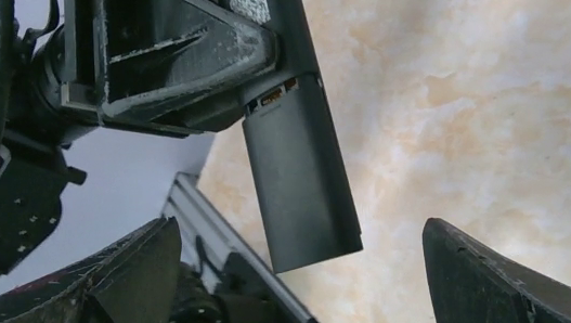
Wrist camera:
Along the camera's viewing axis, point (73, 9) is 21.9 cm out.
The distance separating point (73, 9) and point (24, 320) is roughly 18.3 cm.
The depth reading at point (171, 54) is 20.1 cm.
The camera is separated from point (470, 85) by 36.8 cm.
